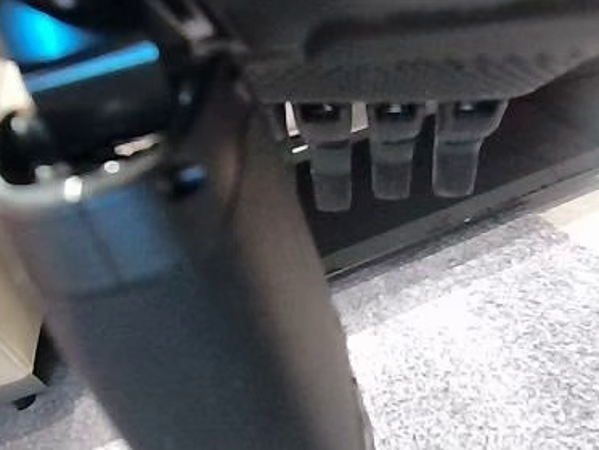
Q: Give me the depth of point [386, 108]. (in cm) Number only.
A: 10.8
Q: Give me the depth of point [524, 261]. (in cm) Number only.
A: 55.2
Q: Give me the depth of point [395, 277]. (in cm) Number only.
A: 58.5
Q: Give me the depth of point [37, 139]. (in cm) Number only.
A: 6.8
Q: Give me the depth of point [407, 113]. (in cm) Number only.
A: 10.8
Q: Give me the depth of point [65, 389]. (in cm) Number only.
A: 58.1
